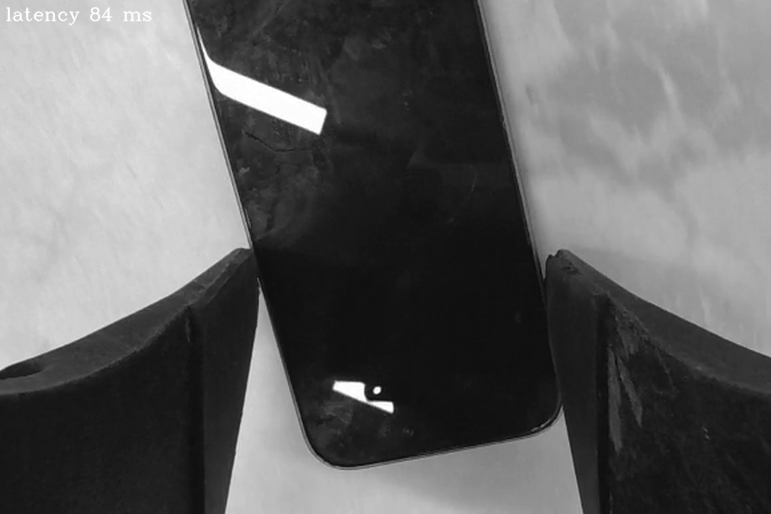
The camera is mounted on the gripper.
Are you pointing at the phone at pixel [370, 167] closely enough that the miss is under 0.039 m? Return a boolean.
true
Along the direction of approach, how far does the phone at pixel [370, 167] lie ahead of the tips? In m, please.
0.018 m from the fingertips.
